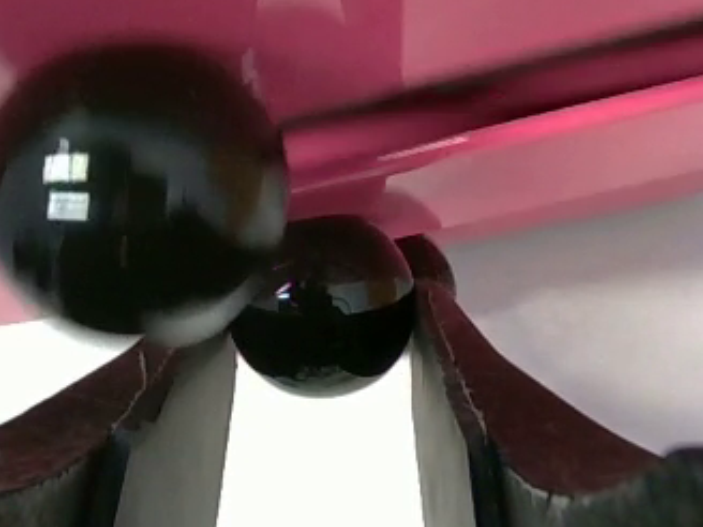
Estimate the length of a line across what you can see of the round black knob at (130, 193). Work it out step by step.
Real span: about 2.6 cm
Opposite edges: (104, 330), (158, 48)
Span in the image = sqrt((158 - 104)^2 + (330 - 48)^2) = 287 px
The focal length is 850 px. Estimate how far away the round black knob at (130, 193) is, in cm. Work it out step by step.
Depth = focal length * real span / span in the image = 850 * 2.6 / 287 = 7.7 cm
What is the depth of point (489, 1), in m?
0.082
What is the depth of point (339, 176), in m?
0.115
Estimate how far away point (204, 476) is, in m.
0.116
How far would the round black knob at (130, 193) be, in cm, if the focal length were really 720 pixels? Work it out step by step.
Depth = focal length * real span / span in the image = 720 * 2.6 / 287 = 6.5 cm
